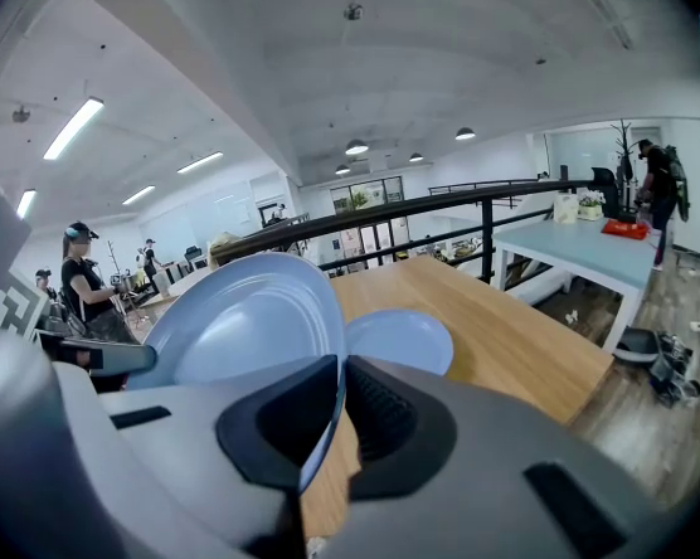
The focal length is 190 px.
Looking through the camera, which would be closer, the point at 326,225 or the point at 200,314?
the point at 200,314

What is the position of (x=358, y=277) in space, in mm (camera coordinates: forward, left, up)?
(778, -34, 8)

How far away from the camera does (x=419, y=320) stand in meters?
0.413

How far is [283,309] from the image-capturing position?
163mm

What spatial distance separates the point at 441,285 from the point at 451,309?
0.449 ft

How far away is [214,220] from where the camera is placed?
4340mm

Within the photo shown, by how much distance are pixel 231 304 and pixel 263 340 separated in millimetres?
67

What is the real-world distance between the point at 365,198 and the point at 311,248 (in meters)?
3.031

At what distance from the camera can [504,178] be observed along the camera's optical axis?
3.833 m

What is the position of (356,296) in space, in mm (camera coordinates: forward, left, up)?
(636, -24, -57)

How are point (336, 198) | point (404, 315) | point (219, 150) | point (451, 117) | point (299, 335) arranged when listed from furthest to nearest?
point (336, 198) > point (451, 117) > point (219, 150) > point (404, 315) > point (299, 335)

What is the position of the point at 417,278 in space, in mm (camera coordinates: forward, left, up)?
(659, -241, 1)

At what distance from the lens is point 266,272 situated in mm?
182

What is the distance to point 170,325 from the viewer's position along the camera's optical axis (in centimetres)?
16.7

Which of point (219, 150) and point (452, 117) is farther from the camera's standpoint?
point (452, 117)

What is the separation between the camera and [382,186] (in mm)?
6207

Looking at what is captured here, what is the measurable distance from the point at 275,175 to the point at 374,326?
5279 mm

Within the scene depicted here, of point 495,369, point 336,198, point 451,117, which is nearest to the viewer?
point 495,369

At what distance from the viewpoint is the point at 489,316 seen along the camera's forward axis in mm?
397

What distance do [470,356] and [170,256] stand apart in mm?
6632

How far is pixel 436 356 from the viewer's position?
0.327m

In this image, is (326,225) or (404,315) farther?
(326,225)

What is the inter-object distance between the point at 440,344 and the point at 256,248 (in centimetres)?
82.8
